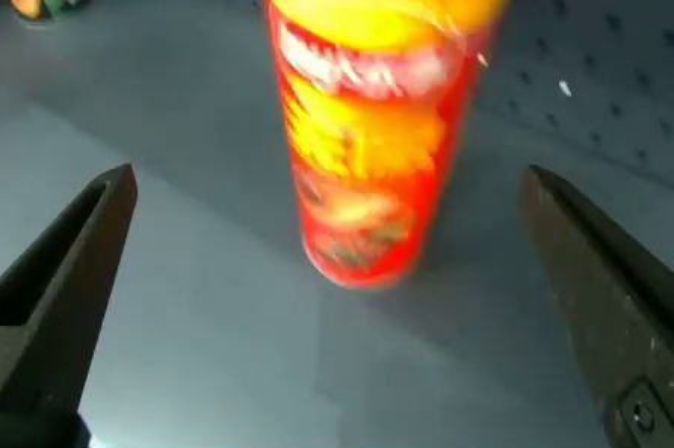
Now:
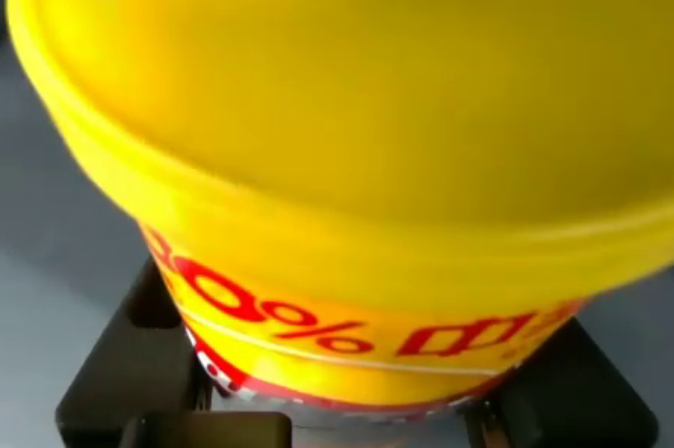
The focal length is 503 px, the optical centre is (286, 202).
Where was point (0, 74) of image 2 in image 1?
[103, 9]
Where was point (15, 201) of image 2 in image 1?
[117, 111]
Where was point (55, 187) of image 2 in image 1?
[149, 102]
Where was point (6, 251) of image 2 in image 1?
[111, 148]
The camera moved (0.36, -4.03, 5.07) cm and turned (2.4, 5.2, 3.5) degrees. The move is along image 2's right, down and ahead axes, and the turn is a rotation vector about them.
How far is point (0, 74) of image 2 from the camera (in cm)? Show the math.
Same point in image 1: (103, 9)
Lens distortion: small
Without the rotation = (103, 9) rotated by (-2.4, -5.2, -3.5) degrees = (41, 39)
Disparity in x = 41 - 0 = 41 px
Pixels from centre = 41 - 286 = -245 px
Depth = (focal length * move right - pixels from centre * move ahead) / disparity = (503 * 0.36 - (-245) * 5.07) / 41 = (181.08 - (-1242.15)) / 41 = 1423.23 / 41 = 34.7 cm
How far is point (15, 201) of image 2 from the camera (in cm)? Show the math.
Same point in image 1: (117, 111)
Lens distortion: small
Without the rotation = (117, 111) rotated by (-2.4, -5.2, -3.5) degrees = (61, 142)
Disparity in y = 142 - 201 = -59 px
Pixels from centre = 142 - 202 = -60 px
Depth = (focal length * move down - pixels from centre * move ahead) / disparity = (503 * (-4.03) - (-60) * 5.07) / (-59) = (-2027.09 - (-304.2)) / (-59) = -1722.89 / (-59) = 29.2 cm
